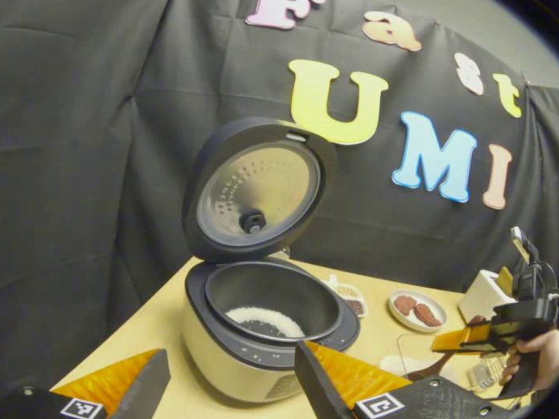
Does the gap between the lens and the little rice located at 267,315 exceed 19 cm? Yes or no?
Answer:
yes
Give me the depth of pixel 349,179. Tell me briefly.
Answer:
90.4 cm from the camera.
what is distance of pixel 144,282 to the camera
Tell me briefly.
Answer:
I'd estimate 99.0 cm.
Need the camera-distance difference: pixel 179,175 minus pixel 230,338. Tell me briefly.
Answer:
That's about 60.3 cm.
pixel 141,282 vs pixel 57,360, which is further away
Tell me briefly.
Answer:
pixel 141,282
Next, the distance between pixel 349,179 and the little rice located at 267,315. Tell me briefly.
Answer:
About 62.1 cm.
What is the distance between the camera and pixel 77,242? Tell me briefly.
Answer:
Depth: 64.3 cm.
